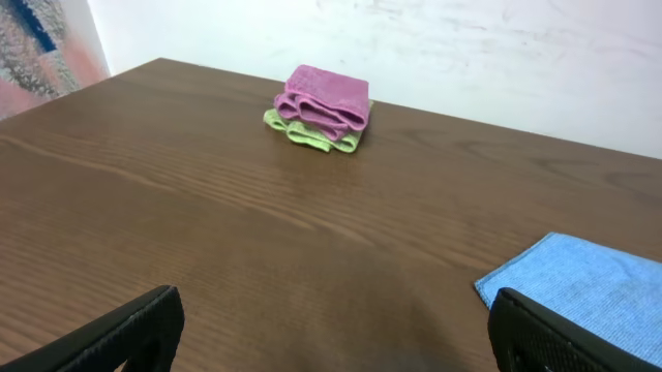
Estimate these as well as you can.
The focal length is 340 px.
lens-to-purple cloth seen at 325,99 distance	426 mm.
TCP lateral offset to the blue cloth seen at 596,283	247 mm right.
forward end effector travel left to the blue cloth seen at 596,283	170 mm.
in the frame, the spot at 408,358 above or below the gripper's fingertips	Below.
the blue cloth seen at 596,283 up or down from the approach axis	Down.
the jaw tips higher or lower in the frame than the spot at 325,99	Lower.
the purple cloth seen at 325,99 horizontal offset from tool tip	10 mm left.
